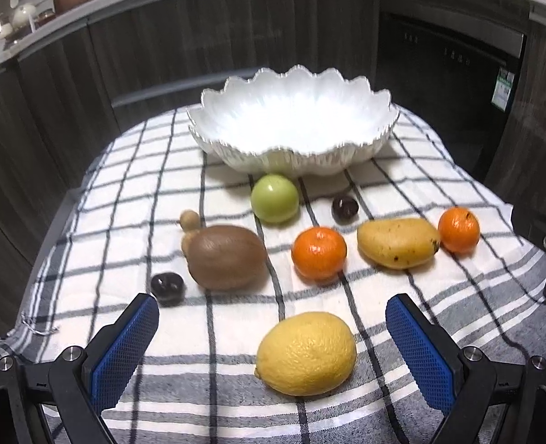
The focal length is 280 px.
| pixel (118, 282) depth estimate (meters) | 0.237 |
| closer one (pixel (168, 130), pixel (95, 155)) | pixel (168, 130) |
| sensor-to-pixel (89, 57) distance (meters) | 0.669 |
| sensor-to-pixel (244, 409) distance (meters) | 0.158 |
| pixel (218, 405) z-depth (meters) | 0.160 |
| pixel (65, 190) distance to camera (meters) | 1.012 |
